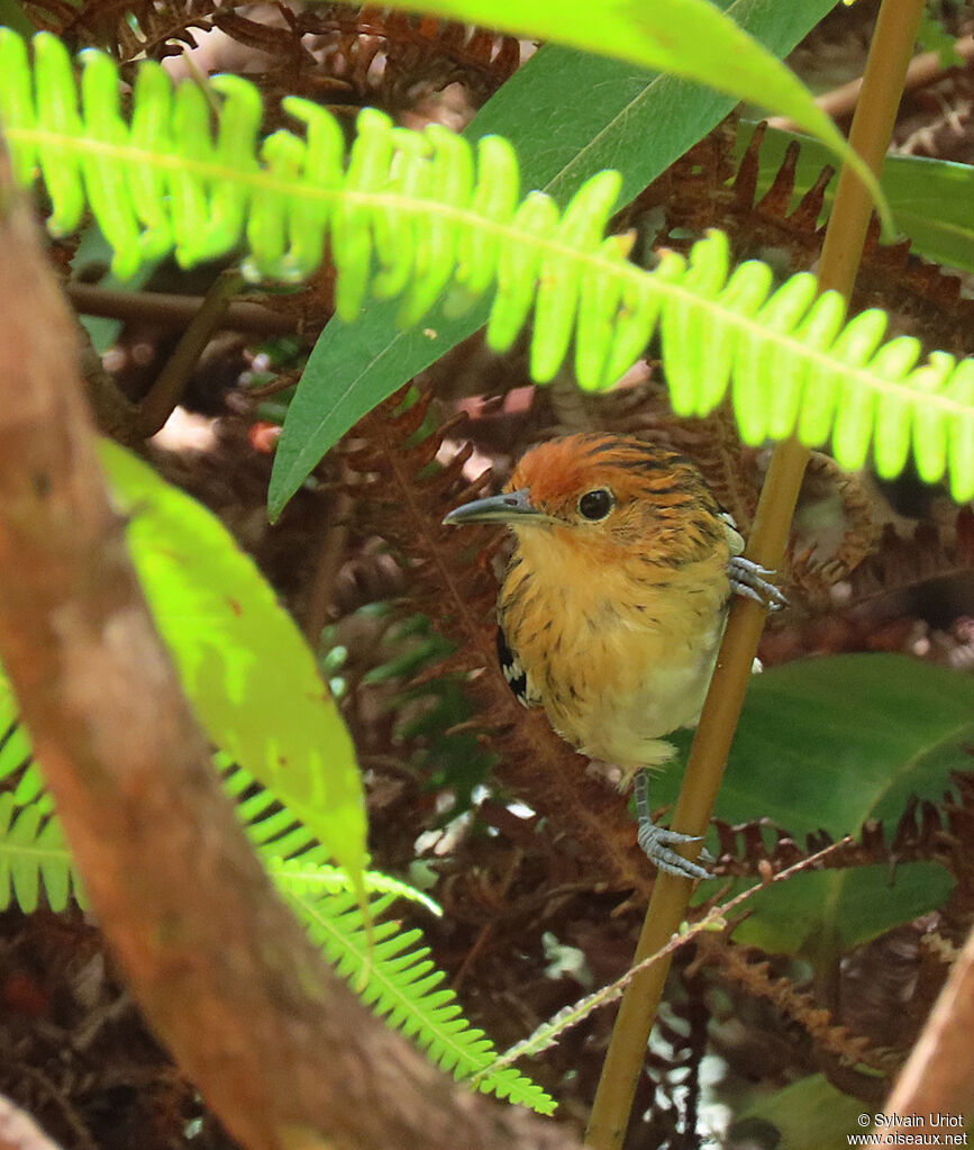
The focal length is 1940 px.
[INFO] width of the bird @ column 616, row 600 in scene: 4.6 centimeters
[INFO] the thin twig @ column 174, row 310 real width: 0.6 centimeters
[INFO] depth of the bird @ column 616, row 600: 32.1 centimeters
